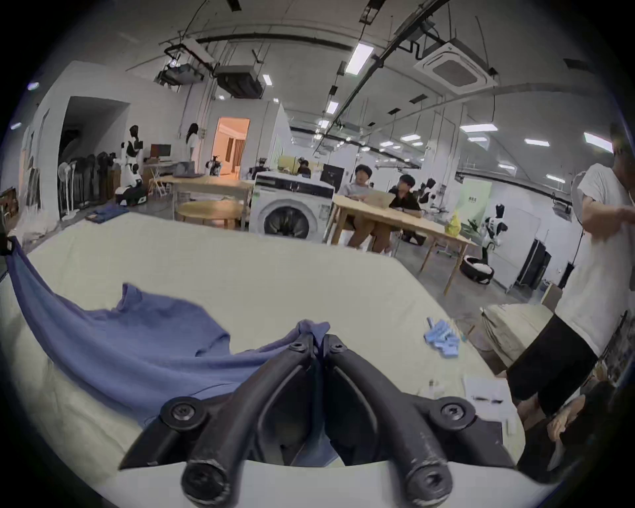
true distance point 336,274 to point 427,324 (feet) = 1.3
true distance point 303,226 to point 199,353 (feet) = 4.0
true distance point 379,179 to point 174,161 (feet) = 26.1
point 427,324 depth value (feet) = 1.8
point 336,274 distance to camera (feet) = 2.4
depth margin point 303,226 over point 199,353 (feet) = 3.8
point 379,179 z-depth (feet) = 25.4
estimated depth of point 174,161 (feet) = 13.4
